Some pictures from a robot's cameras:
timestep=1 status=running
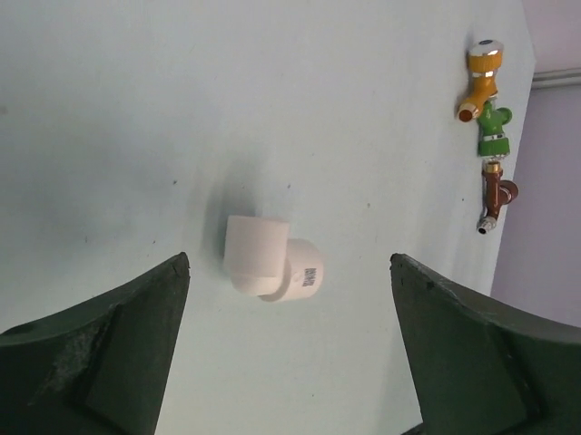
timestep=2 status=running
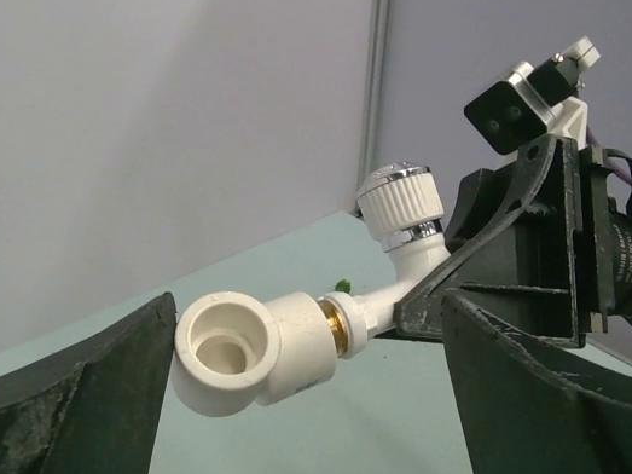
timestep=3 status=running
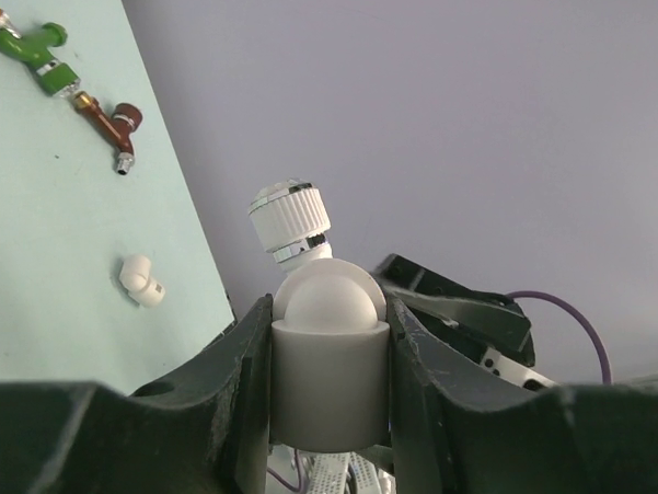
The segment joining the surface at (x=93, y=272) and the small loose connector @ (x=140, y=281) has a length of 5.5 cm.
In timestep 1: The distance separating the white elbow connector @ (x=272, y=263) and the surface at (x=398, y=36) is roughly 25.3 cm.
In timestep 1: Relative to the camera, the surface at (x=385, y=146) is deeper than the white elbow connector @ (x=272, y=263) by 13.5 cm.
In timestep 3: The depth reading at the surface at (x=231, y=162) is 83.2 cm.
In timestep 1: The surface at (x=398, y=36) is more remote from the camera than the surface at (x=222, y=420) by 9.7 cm.
